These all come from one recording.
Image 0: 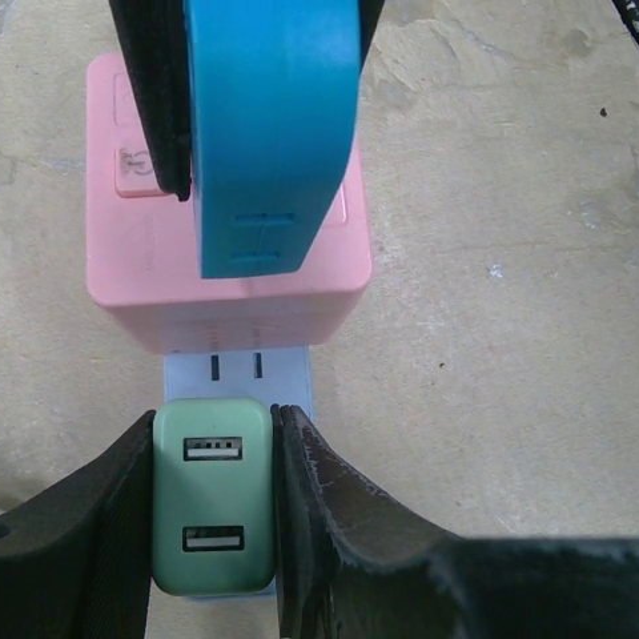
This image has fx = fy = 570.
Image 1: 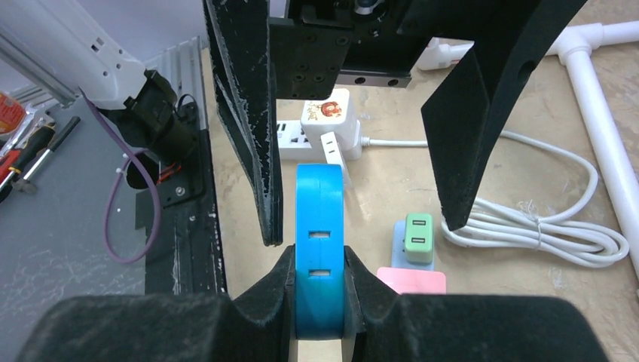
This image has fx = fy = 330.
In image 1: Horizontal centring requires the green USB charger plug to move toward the left.
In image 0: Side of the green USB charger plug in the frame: left.
